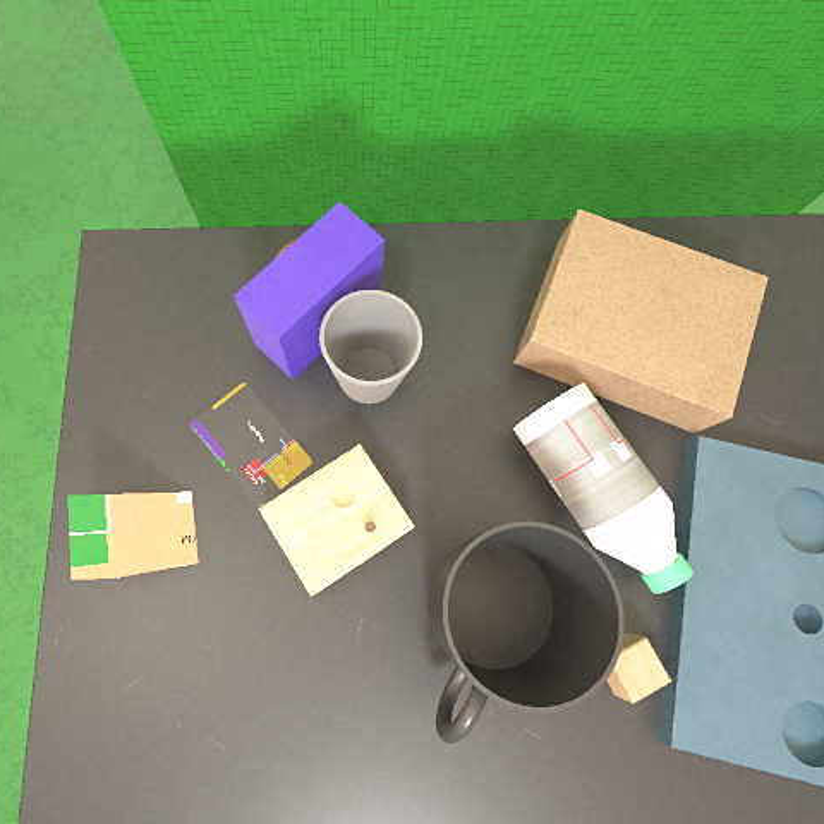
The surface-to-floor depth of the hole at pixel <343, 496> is 0.2 in.
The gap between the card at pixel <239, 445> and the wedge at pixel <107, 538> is 1.2 in.
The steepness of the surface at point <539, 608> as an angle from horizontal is 0 deg.
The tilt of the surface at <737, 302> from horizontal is 0 deg.
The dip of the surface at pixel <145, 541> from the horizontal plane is 45 deg.
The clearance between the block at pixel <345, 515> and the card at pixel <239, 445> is 0.3 in.
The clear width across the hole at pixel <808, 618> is 0.8 in.
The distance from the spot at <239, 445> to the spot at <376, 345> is 5.2 in.
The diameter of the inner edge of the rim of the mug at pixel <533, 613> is 3.7 in.
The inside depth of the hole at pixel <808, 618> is 0.5 in.
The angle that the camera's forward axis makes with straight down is 16 deg.
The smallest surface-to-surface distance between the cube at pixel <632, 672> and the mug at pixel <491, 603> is 1.2 in.
